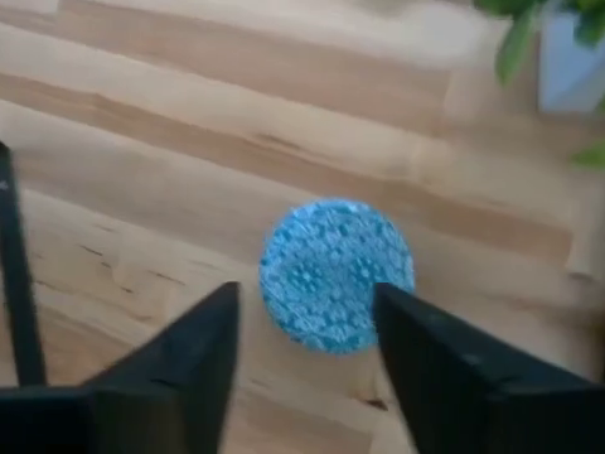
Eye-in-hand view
the surface at x=271, y=61 camera depth: 22 centimeters
the surface at x=272, y=198 depth value: 21 centimeters
3D distance between the surface at x=57, y=165 and the surface at x=167, y=59: 8 centimeters
real distance the surface at x=218, y=174 to the surface at x=22, y=378: 15 centimeters
